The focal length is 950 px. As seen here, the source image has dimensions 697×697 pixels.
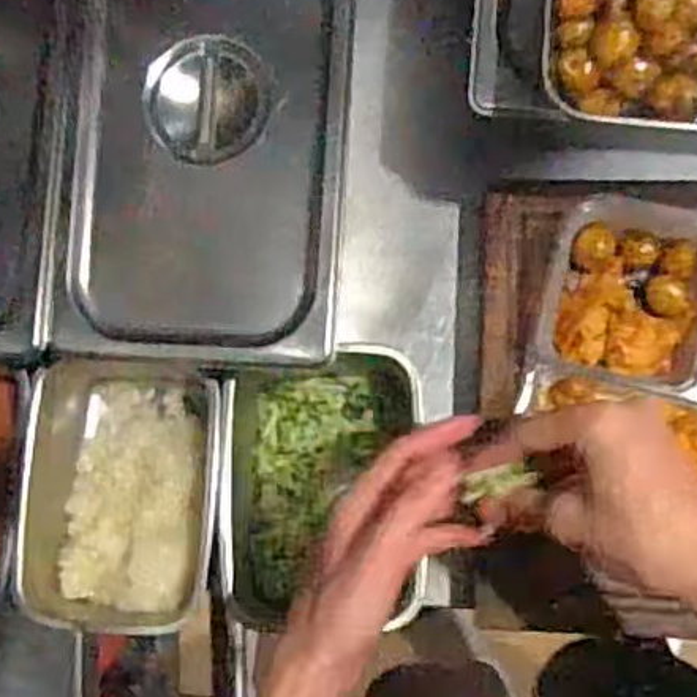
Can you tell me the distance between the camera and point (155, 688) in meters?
0.723

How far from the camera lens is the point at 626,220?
63.0 centimetres

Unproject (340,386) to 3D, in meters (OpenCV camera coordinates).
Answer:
(-0.006, 0.028, 0.698)

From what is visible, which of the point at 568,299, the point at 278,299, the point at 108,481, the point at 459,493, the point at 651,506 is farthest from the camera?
the point at 108,481

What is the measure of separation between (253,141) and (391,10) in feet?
0.589

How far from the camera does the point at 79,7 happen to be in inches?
23.31

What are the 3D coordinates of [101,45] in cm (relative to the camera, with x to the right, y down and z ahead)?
(-15.1, -18.5, 58.8)

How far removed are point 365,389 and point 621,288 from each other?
0.631 feet

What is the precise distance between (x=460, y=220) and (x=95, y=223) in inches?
10.53

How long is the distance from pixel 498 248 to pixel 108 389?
0.308 metres

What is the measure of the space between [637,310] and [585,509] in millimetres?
223

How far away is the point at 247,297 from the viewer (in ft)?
1.885

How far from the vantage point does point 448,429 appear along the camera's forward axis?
1.757ft

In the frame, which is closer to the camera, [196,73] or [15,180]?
[196,73]

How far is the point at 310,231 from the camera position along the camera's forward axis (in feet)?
1.841

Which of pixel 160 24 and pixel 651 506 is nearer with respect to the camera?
pixel 651 506

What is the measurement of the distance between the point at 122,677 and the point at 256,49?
47.1 cm

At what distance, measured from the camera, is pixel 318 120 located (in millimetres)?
566

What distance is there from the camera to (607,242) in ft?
2.066

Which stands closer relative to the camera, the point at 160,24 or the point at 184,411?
the point at 160,24

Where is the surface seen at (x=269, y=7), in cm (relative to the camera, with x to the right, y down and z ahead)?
(-4.8, -20.7, 58.7)

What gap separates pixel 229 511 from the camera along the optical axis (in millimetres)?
618

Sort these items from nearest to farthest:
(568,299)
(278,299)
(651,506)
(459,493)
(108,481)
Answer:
(651,506) → (459,493) → (278,299) → (568,299) → (108,481)
